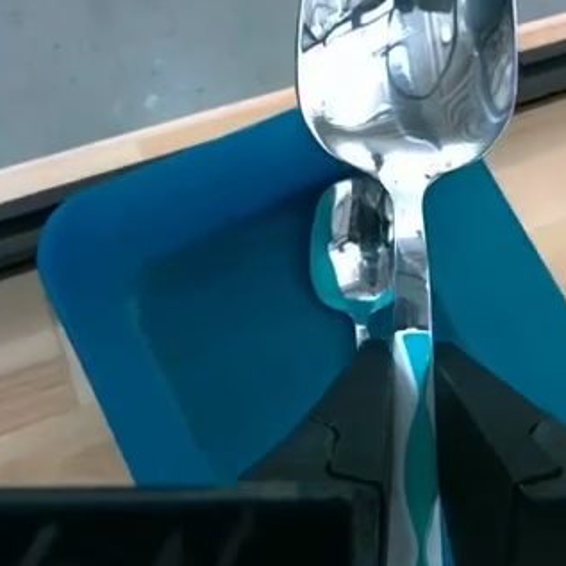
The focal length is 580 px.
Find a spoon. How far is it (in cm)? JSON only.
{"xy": [349, 256], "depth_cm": 20.6}
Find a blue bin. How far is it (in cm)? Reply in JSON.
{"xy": [215, 347], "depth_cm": 20.8}
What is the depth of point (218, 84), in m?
1.14
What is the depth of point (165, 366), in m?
0.20
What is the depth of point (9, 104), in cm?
106.5
